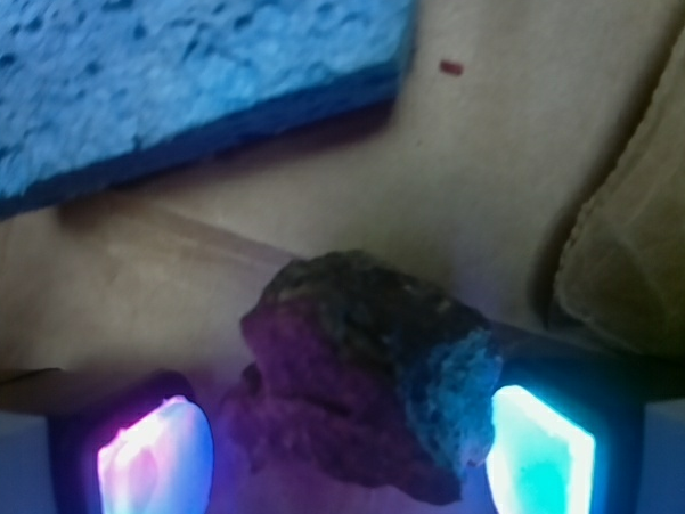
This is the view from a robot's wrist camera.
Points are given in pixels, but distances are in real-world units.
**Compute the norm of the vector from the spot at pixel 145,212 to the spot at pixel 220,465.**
The vector from the spot at pixel 145,212 to the spot at pixel 220,465 has a length of 6 cm.

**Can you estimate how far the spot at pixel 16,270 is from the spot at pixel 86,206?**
The distance separating the spot at pixel 86,206 and the spot at pixel 16,270 is roughly 3 cm.

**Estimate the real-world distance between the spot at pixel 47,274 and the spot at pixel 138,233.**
Straight-line distance, the spot at pixel 47,274 to the spot at pixel 138,233: 3 cm.

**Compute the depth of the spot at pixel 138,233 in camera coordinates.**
The depth at the spot at pixel 138,233 is 8 cm.

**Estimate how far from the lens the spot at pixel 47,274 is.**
The spot at pixel 47,274 is at a depth of 8 cm.

